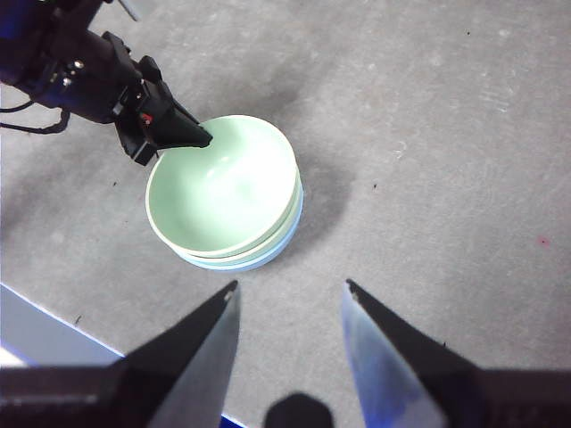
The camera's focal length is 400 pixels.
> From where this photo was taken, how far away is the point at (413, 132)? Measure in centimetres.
It's 43.7 centimetres away.
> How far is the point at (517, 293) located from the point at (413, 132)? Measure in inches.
Approximately 7.5 inches.
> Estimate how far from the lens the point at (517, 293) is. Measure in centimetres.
Close to 34.8 centimetres.
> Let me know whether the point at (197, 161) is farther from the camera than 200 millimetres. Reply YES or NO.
YES.
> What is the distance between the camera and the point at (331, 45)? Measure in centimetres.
Looks like 52.0 centimetres.
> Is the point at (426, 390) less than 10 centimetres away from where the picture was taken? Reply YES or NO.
YES.
